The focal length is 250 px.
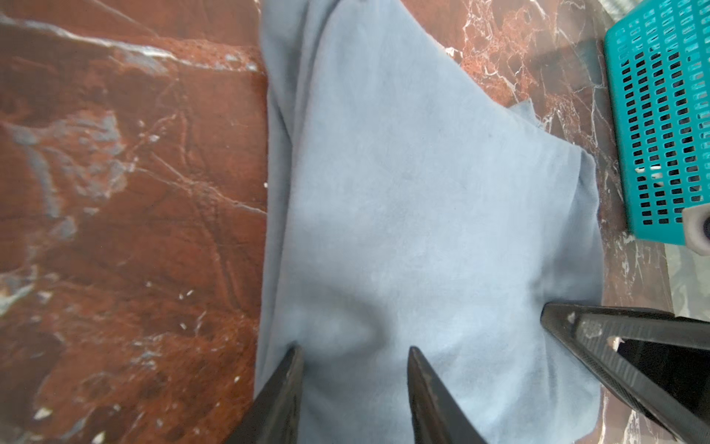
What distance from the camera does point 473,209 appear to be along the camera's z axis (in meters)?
0.125

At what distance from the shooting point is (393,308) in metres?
0.105

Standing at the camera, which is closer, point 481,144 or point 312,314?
point 312,314

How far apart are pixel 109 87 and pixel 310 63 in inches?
2.67

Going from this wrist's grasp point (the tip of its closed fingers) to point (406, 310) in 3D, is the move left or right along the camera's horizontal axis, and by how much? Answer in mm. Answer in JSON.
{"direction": "right", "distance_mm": 24}

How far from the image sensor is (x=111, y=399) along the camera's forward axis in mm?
76

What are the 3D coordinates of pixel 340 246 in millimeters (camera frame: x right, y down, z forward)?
(-5, 9, 98)

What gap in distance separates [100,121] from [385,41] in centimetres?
10.5

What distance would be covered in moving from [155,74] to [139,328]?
82 mm

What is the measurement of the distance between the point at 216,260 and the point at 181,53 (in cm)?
7.4

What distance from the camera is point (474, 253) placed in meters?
0.125

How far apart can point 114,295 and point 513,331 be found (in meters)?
0.183

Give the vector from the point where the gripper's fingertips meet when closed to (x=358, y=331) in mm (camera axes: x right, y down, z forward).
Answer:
(3, -9, 6)

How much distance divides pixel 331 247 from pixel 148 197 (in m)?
0.065

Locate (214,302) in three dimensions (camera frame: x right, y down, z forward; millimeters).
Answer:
(-51, 28, 91)

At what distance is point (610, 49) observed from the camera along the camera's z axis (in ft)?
1.141

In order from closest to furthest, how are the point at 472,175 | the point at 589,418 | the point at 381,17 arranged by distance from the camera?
1. the point at 381,17
2. the point at 472,175
3. the point at 589,418

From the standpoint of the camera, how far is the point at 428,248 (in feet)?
0.364

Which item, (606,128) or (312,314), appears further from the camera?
(606,128)

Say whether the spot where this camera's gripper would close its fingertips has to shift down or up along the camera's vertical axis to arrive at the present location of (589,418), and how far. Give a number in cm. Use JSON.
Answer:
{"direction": "down", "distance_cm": 7.7}

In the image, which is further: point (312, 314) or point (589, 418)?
point (589, 418)

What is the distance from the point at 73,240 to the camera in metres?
0.075

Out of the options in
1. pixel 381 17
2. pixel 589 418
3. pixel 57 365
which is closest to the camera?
pixel 57 365

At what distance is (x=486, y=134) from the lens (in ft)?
0.424

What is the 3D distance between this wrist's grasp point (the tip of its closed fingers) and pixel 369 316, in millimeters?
18

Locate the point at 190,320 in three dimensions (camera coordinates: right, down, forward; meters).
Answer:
(-0.057, 0.033, 0.087)

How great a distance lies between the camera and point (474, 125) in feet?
0.408
